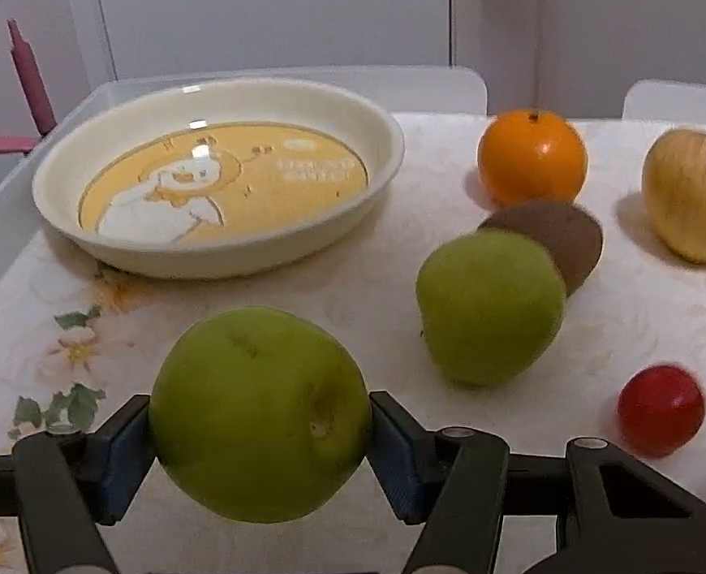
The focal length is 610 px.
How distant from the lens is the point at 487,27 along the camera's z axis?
1185 mm

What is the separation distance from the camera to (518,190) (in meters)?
0.300

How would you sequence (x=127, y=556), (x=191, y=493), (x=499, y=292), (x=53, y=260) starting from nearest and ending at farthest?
(x=191, y=493)
(x=127, y=556)
(x=499, y=292)
(x=53, y=260)

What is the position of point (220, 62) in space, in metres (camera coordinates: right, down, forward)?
(-0.284, -0.496, 1.251)

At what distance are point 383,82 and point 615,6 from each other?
58.9cm

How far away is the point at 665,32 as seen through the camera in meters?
0.622

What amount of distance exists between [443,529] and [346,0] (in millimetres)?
1251

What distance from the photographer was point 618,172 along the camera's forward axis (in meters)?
0.353

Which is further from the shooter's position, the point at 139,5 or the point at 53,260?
the point at 139,5

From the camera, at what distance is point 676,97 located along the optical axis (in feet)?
1.265

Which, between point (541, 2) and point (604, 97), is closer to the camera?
point (604, 97)

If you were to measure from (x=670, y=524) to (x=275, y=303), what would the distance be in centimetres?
20.9

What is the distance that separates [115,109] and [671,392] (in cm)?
35.0

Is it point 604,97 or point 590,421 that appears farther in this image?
point 604,97

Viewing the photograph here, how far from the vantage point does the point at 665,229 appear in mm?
276

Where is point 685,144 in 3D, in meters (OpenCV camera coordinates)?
(0.166, -0.067, 0.260)

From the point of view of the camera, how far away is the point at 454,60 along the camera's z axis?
123.6 cm

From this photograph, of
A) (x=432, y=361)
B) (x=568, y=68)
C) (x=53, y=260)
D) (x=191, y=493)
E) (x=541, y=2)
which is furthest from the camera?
(x=541, y=2)

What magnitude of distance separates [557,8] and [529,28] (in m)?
0.156

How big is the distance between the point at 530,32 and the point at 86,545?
132.7 centimetres

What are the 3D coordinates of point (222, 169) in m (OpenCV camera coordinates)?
(-0.076, -0.070, 0.348)

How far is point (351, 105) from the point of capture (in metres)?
0.360

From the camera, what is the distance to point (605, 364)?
0.230 meters
